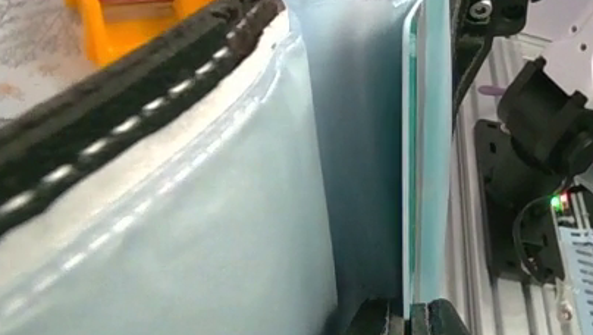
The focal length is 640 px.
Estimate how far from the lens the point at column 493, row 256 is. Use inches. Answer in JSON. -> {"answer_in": 21.6}
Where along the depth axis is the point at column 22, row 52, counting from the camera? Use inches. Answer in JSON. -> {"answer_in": 24.8}
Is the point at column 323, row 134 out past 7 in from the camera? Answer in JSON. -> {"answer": false}
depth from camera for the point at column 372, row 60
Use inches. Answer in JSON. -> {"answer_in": 3.3}
